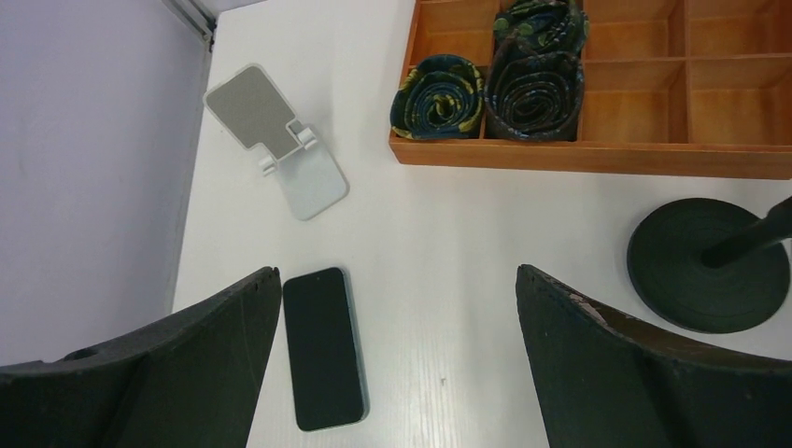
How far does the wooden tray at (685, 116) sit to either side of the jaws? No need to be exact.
9 inches to the right
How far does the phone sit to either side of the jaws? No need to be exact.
3 inches to the left
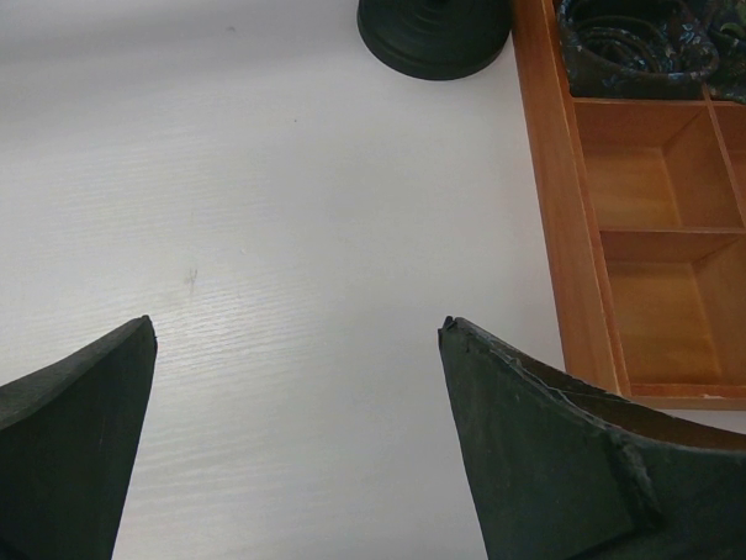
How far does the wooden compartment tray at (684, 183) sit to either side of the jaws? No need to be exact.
10 inches to the right
